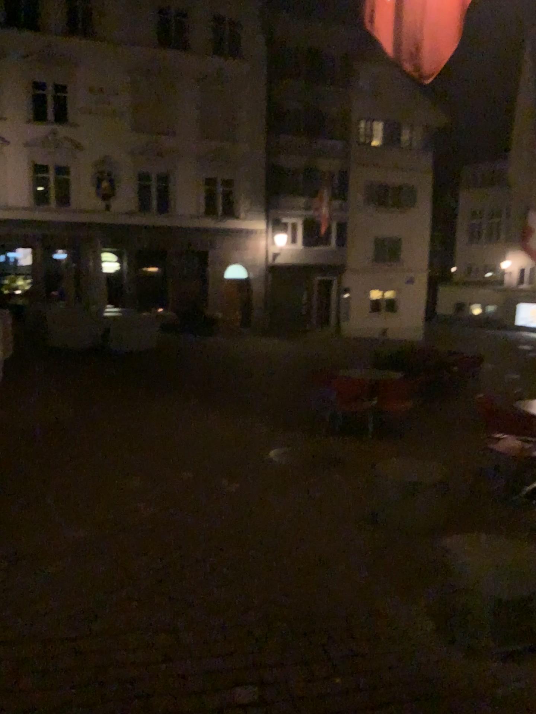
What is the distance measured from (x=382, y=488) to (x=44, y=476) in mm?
2692

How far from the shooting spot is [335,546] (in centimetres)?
378

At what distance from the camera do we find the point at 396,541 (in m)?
3.86

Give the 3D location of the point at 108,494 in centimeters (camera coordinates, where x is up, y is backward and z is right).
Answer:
(-106, -441, -116)

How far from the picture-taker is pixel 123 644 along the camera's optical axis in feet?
8.52

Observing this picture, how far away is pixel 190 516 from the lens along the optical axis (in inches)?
162

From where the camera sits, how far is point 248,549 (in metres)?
3.64

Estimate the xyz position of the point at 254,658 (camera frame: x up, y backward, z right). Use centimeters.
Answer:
(-132, -257, -5)

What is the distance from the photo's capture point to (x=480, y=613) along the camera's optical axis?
8.85ft

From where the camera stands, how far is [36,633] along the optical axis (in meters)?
2.63

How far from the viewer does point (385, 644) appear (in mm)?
2729

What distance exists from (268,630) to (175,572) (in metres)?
0.71

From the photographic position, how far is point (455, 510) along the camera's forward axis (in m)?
4.33

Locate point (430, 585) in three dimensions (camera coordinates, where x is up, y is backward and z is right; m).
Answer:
(-1.29, -3.27, 0.89)
